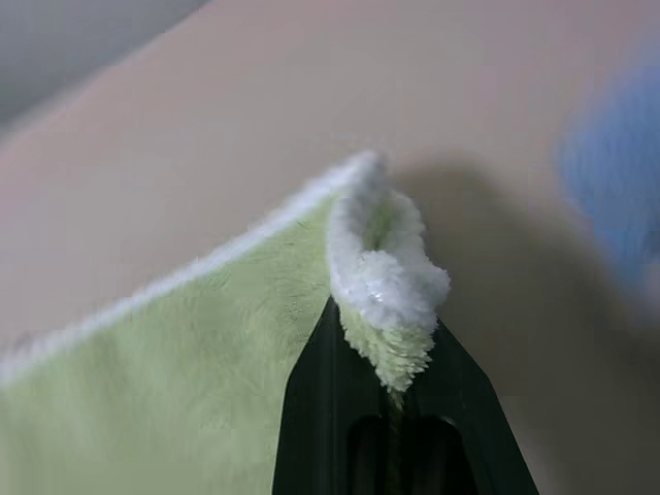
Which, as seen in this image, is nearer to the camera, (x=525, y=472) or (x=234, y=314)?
(x=525, y=472)

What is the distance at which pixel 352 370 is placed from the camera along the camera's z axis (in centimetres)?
6.3

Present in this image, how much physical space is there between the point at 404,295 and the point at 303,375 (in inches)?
0.84

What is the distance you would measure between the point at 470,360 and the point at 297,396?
0.029 m

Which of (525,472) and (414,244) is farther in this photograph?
(414,244)

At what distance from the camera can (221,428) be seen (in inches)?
4.29

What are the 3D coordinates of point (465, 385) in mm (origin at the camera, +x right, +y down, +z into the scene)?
(22, 22, 63)

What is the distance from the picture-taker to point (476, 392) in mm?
63

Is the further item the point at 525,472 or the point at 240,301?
the point at 240,301

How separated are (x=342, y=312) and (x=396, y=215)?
3.5 centimetres

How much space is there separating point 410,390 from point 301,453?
1.8 cm

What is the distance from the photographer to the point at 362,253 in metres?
0.077

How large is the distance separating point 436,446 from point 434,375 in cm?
1.0

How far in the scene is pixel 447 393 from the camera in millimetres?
61

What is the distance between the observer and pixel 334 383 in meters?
0.062

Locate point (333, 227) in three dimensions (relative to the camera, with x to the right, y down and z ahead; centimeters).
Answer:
(0.2, -0.4, 8.3)

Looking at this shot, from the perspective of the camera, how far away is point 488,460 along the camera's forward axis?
0.179 ft

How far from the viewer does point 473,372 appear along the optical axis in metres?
0.066

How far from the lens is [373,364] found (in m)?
0.064

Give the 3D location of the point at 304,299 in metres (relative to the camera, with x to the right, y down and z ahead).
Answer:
(-0.005, 0.013, 0.100)
